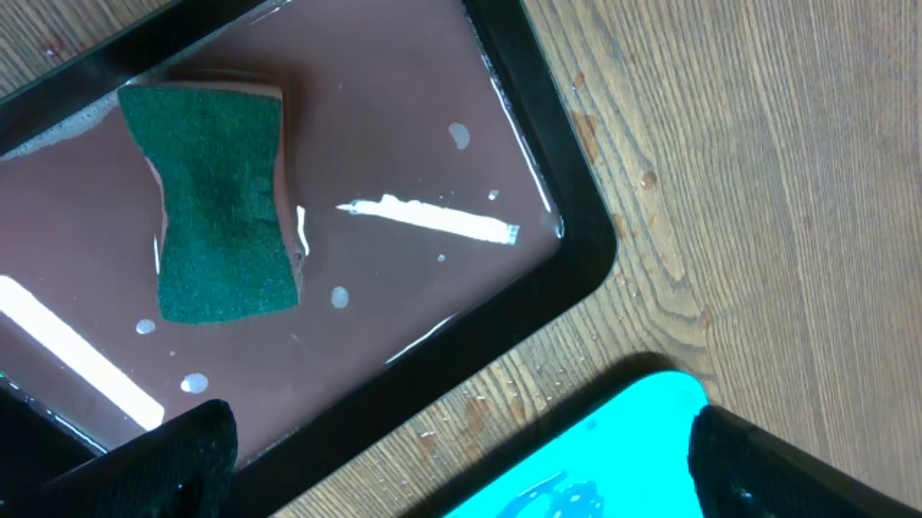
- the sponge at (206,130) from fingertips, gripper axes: left 9.2 cm, up 4.1 cm, forward 10.0 cm
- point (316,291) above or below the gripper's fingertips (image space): above
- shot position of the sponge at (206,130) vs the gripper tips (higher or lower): higher
